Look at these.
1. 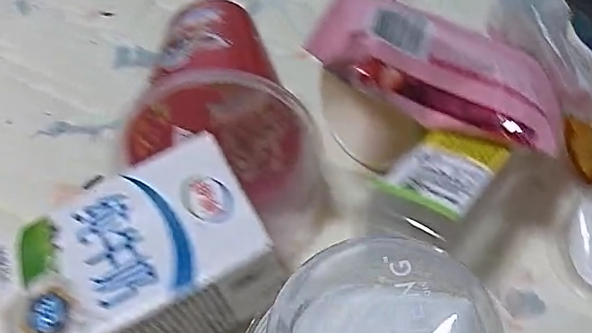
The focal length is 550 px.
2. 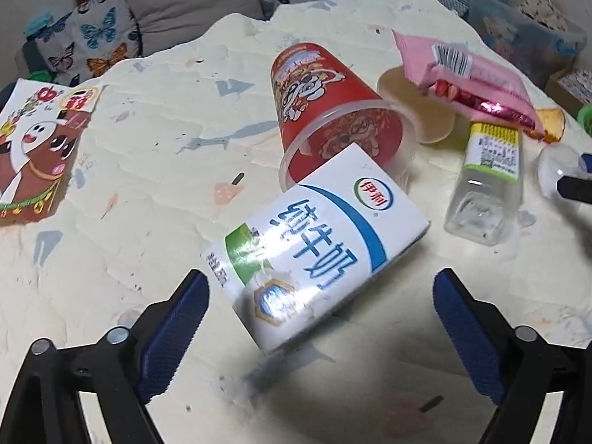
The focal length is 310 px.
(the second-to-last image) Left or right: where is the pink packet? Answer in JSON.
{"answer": "right"}
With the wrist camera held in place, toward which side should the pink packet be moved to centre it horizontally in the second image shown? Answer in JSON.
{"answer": "left"}
